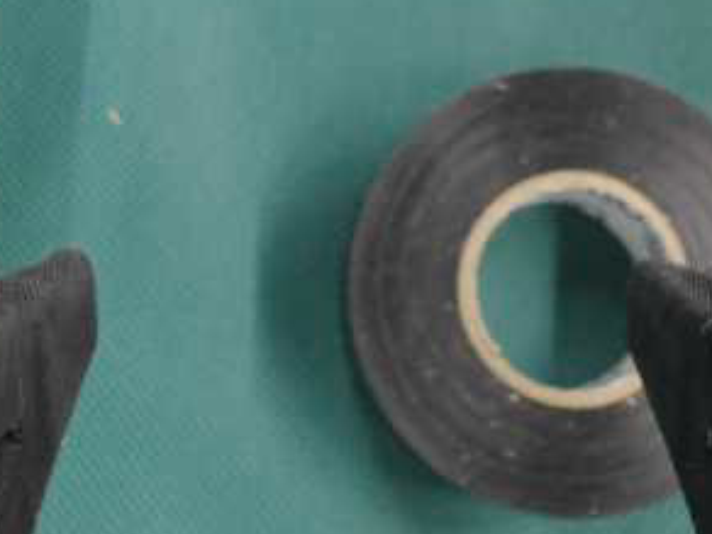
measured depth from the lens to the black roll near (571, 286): 25.9 centimeters
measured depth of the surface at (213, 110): 25.4 centimeters
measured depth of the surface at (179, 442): 24.8 centimeters
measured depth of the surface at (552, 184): 24.3 centimeters
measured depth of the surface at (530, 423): 23.9 centimeters
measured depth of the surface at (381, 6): 25.9 centimeters
